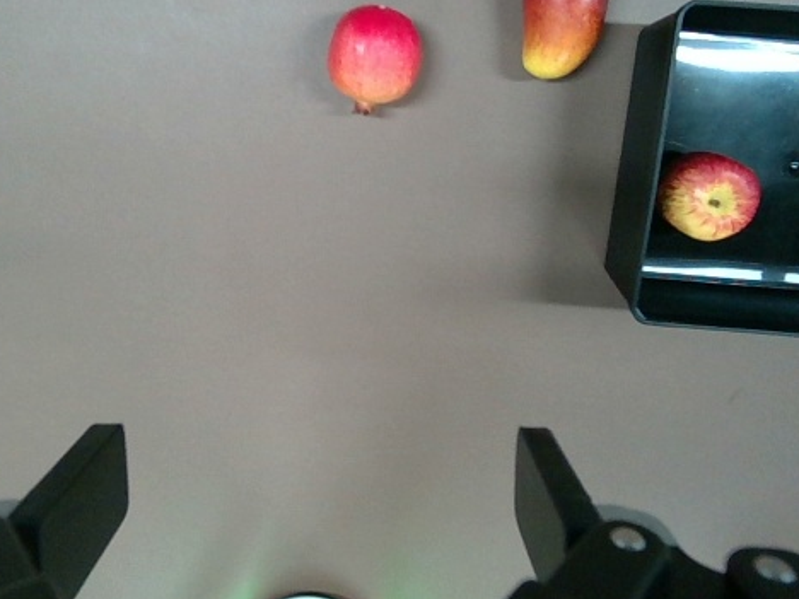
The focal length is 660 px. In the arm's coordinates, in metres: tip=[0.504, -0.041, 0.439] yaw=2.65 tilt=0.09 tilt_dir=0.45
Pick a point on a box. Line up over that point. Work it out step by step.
Box: at (639, 214)
Spot straight below the gripper: (376, 202)
Error right in the picture ≈ 0.205 m
Error up in the picture ≈ 0.000 m
Picture right, in the arm's axes = (cos(yaw), sin(yaw)) = (cos(2.65), sin(2.65)) = (-0.882, 0.472)
Picture up, in the arm's axes = (-sin(yaw), cos(yaw)) = (-0.472, -0.882)
Move = error right · picture right + error up · picture up = 0.205 · (-0.882, 0.472) + 0.000 · (-0.472, -0.882) = (-0.181, 0.097) m
New position = tip + move = (0.504, -0.041) + (-0.181, 0.097) = (0.323, 0.056) m
Distance to move = √((-0.181)² + 0.097²) = 0.205 m
Lined up already (within 0.02 m)? 0.205 ≥ 0.02, so no
